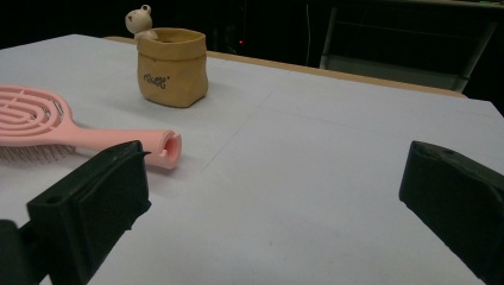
Q1. If I poke the pink hairbrush on its right side, will it slide toward the centre of the photo?
A1. No.

Q2. Would the pink hairbrush appear on the left or right if this photo were shown mirrored?
A2. Right.

